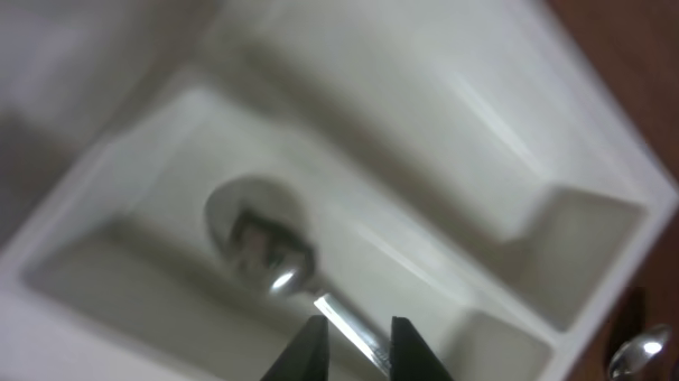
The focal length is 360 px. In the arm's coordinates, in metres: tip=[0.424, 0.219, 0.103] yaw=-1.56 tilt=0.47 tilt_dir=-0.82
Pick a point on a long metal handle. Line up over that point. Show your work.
Long metal handle: at (370, 342)
Going straight down, the gripper lands at: (285, 244)
Offset right in the picture ≈ 0.050 m
Offset up in the picture ≈ -0.066 m
Picture right, in the arm's axes = (cos(yaw), sin(yaw)) = (cos(-1.56), sin(-1.56)) = (0.011, -1.000)
Picture up, in the arm's axes = (-sin(yaw), cos(yaw)) = (1.000, 0.011)
Move = offset right * picture right + offset up * picture up = 0.050 * (0.011, -1.000) + (-0.066) * (1.000, 0.011) = (-0.065, -0.051) m
Goal = tip + move = (0.424, 0.219) + (-0.065, -0.051) = (0.359, 0.168) m
Distance to move = sqrt((-0.065)^2 + (-0.051)^2) = 0.083 m
Lined up before moving (within 0.02 m)? 0.083 >= 0.02, so no
